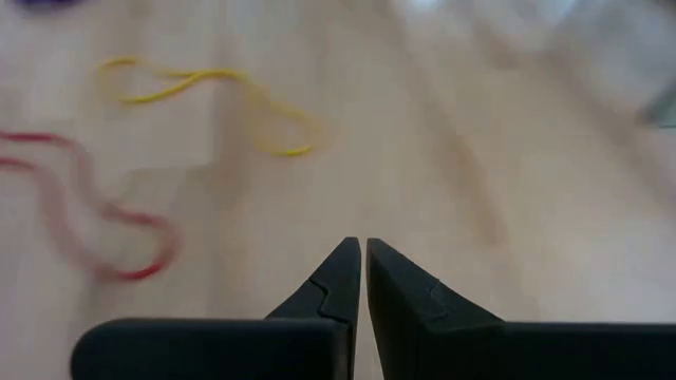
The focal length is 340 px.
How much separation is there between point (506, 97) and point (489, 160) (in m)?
0.068

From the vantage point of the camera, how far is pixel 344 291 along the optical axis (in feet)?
0.226

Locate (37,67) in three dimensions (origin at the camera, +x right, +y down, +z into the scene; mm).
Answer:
(-169, -71, 192)

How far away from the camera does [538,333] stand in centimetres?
3.3

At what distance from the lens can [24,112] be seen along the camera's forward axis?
0.567ft

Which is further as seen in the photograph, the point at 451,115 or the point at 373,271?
the point at 451,115

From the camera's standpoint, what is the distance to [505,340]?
0.034 metres

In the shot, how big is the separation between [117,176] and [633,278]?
25.5 cm

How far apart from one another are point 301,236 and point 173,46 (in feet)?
0.517

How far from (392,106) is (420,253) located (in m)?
0.100

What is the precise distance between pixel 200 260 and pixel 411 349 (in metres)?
0.107

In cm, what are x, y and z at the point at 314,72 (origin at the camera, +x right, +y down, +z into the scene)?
(-1.3, -7.8, 22.3)

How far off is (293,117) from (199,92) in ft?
0.187

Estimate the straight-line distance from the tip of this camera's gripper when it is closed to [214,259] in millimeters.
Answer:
70

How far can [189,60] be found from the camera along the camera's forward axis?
21.3 cm

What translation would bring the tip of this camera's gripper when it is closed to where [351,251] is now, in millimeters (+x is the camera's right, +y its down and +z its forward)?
(-6, -2, -17)

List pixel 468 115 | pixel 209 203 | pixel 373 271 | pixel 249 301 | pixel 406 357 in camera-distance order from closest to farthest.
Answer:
pixel 406 357 → pixel 373 271 → pixel 249 301 → pixel 209 203 → pixel 468 115

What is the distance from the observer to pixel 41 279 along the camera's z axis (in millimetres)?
129

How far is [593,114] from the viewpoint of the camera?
9.50 inches

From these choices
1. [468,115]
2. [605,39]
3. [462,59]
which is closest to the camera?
[468,115]

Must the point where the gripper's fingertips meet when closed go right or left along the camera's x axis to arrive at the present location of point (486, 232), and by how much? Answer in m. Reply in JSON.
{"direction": "right", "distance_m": 0.065}

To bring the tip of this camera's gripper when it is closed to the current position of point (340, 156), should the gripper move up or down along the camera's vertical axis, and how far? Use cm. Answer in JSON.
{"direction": "up", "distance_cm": 3.8}

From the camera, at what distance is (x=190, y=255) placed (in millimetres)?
143

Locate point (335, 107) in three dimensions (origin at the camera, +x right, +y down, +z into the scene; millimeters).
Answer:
(0, -51, 207)

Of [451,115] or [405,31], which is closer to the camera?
[451,115]

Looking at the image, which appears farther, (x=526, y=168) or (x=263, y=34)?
(x=263, y=34)

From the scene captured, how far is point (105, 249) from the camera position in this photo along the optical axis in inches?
5.48
